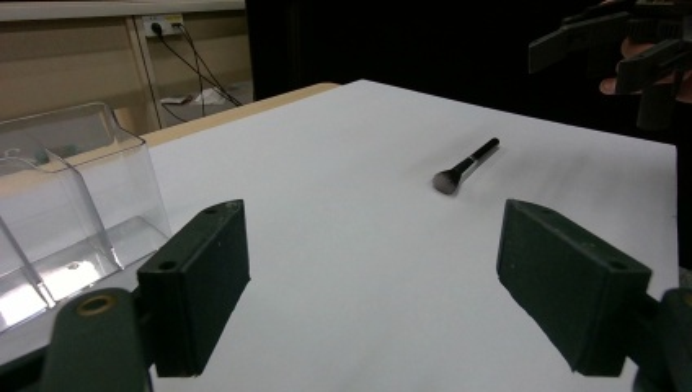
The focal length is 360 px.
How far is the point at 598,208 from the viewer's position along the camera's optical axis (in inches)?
13.73

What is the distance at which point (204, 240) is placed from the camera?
0.074 m

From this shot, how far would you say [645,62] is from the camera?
0.224m

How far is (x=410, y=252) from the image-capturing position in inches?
11.15

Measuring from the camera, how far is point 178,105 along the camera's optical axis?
2.122 meters

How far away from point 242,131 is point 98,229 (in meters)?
0.275

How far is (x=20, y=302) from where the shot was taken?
206 mm

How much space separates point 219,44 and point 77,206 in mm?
1763

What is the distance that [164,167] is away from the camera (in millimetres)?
384

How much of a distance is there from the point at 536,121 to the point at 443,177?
0.284 metres

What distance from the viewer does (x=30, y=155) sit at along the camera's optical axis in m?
0.238

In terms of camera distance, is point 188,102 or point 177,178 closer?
point 177,178

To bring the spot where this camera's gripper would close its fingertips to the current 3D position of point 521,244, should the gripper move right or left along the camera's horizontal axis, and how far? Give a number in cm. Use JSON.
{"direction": "right", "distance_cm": 3.7}

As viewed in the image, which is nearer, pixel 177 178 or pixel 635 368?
pixel 635 368

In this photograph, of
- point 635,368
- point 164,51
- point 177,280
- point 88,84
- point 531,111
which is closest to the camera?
point 177,280

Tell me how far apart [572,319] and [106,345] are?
87 millimetres

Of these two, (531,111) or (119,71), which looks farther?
(119,71)

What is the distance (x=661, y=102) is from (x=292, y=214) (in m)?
0.346

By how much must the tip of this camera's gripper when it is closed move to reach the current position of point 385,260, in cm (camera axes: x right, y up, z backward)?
(2.1, -4.2, -16.0)

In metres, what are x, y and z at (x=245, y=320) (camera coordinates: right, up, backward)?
(-0.062, -0.077, -0.219)

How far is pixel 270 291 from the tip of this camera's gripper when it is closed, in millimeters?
153

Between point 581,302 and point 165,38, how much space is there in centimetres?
184.6

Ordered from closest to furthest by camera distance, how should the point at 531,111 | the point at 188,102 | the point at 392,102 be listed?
the point at 392,102 < the point at 531,111 < the point at 188,102

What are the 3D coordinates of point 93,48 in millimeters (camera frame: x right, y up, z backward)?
(-1005, 592, -1401)

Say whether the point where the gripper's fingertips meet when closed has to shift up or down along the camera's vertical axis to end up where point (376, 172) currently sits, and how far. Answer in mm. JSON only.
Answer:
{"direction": "up", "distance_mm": 34}

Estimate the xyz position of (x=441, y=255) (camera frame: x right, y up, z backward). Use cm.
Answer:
(7.6, -4.7, -28.1)

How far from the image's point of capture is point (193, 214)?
0.313 m
